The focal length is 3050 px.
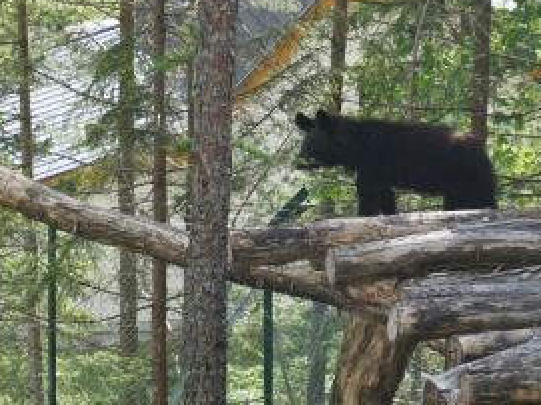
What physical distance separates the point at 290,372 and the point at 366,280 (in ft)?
53.5

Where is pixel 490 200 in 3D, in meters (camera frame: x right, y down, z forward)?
(1.59, -0.01, 22.14)

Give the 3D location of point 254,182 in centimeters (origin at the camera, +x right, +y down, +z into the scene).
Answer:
(-16, -20, 3093)

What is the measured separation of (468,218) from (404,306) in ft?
9.42

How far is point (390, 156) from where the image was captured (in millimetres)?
22509

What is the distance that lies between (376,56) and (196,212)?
405 inches

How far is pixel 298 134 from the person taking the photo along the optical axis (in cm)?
3402

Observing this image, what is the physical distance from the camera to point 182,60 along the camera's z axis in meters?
22.7

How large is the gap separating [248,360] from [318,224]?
16508mm

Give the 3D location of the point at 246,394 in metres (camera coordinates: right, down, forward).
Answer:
(-0.28, 2.23, 35.55)

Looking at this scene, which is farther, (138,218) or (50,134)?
(50,134)

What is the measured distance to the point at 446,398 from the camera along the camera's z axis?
494 inches

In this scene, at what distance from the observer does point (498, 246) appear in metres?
16.2

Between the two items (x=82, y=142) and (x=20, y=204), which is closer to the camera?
(x=20, y=204)

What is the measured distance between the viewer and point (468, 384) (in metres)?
12.2

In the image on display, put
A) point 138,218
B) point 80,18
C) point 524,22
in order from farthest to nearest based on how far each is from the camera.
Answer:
point 80,18, point 524,22, point 138,218

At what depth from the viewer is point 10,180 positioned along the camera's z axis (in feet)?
64.3

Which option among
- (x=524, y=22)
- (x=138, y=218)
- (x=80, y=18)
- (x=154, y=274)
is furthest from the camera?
(x=80, y=18)

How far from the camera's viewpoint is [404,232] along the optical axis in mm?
17267

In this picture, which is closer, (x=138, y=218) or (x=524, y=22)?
(x=138, y=218)

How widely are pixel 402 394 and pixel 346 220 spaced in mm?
21612

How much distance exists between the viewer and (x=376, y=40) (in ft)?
93.0

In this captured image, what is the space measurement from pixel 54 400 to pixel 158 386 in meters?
6.78
